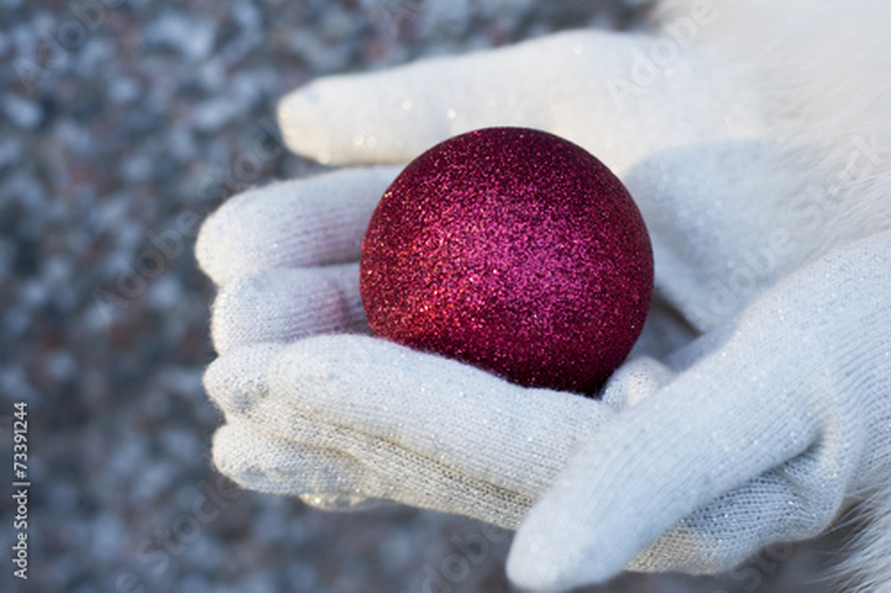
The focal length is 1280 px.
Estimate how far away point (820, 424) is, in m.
0.249
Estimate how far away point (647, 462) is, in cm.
23.4
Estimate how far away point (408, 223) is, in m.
0.263
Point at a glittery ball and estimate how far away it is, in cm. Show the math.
Position in the image: (510, 260)
Edge pixels: (371, 221), (649, 300)
Size in pixels = sqrt((649 - 371)^2 + (300 - 221)^2) = 289 px
True size: about 5.9 cm
Depth = focal length * true size / size in pixels = 1280 * 5.9 / 289 = 26.1 cm
